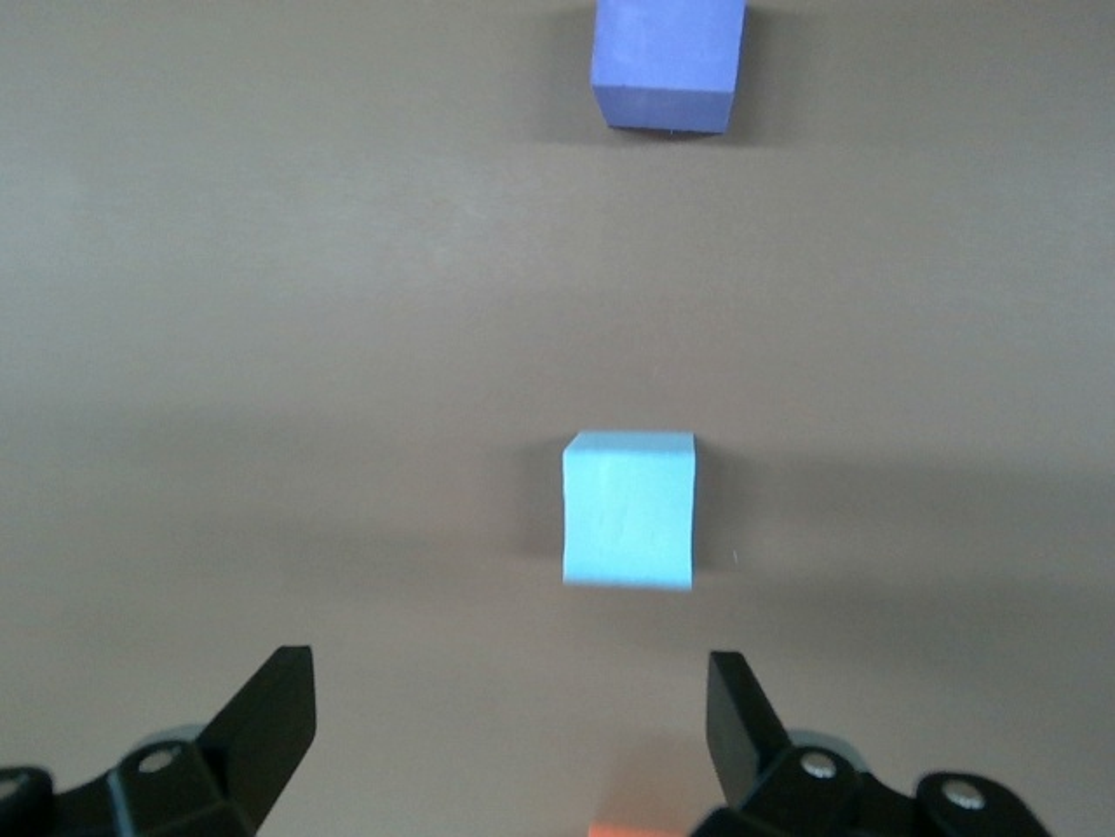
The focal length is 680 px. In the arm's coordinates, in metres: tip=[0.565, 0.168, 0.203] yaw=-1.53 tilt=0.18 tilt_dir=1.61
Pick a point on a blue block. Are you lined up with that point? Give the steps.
Blue block: pixel (629, 508)
Where the gripper would land: (591, 517)
Gap right in the image: about 0.017 m
Gap up in the image: about 0.004 m
Image right, in the arm's axes = (cos(yaw), sin(yaw)) = (cos(-1.53), sin(-1.53)) = (0.041, -0.999)
Image up, in the arm's axes = (-sin(yaw), cos(yaw)) = (0.999, 0.041)
Move = gap right * image right + gap up * image up = 0.017 * (0.041, -0.999) + 0.004 * (0.999, 0.041) = (0.005, -0.017) m
Goal = tip + move = (0.565, 0.168) + (0.005, -0.017) = (0.570, 0.151) m
Distance to move = sqrt(0.005^2 + (-0.017)^2) = 0.018 m
Lined up (within 0.02 m)? 0.018 < 0.02, so yes
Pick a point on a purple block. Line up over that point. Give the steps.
Purple block: pixel (669, 60)
Where the gripper would land: (591, 517)
Gap right in the image: about 0.033 m
Gap up in the image: about 0.194 m
Image right, in the arm's axes = (cos(yaw), sin(yaw)) = (cos(-1.53), sin(-1.53)) = (0.041, -0.999)
Image up, in the arm's axes = (-sin(yaw), cos(yaw)) = (0.999, 0.041)
Move = gap right * image right + gap up * image up = 0.033 * (0.041, -0.999) + 0.194 * (0.999, 0.041) = (0.195, -0.025) m
Goal = tip + move = (0.565, 0.168) + (0.195, -0.025) = (0.760, 0.143) m
Distance to move = sqrt(0.195^2 + (-0.025)^2) = 0.197 m
Already lined up (within 0.02 m)? 0.197 >= 0.02, so no
